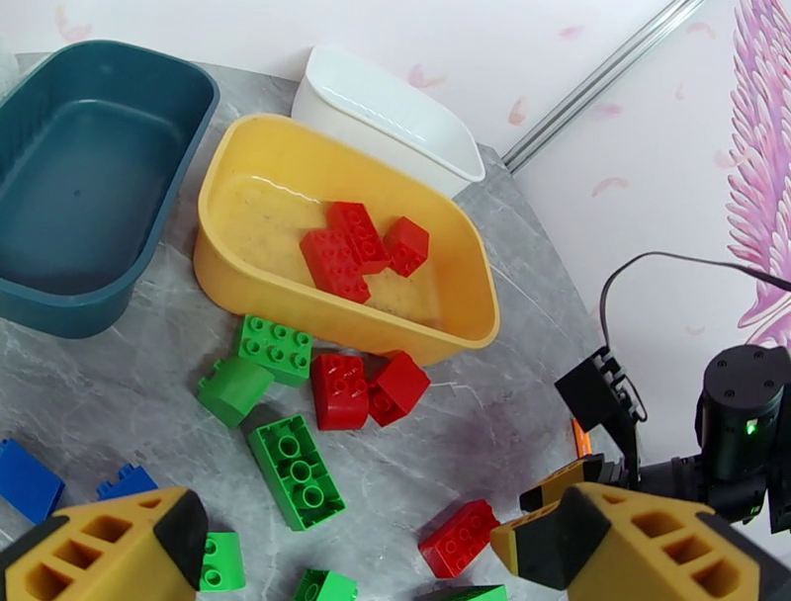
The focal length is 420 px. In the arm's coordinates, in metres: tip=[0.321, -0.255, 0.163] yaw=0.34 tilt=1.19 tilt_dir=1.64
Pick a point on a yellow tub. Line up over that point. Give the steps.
Yellow tub: at (247, 282)
Going straight down, the gripper lands at: (238, 534)
Gap right in the picture ≈ -0.025 m, after correcting for the viewing angle (in raw pixels, the point is right of the landing spot)
Gap up in the picture ≈ 0.132 m
Picture right, in the arm's axes = (cos(yaw), sin(yaw)) = (cos(0.34), sin(0.34)) = (0.943, 0.333)
Picture up, in the arm's axes = (-sin(yaw), cos(yaw)) = (-0.333, 0.943)
Move = gap right · picture right + gap up · picture up = -0.025 · (0.943, 0.333) + 0.132 · (-0.333, 0.943) = (-0.068, 0.116) m
New position = tip + move = (0.321, -0.255) + (-0.068, 0.116) = (0.253, -0.139) m
Distance to move = √((-0.068)² + 0.116²) = 0.134 m
Lined up already (within 0.02 m)? 0.134 ≥ 0.02, so no
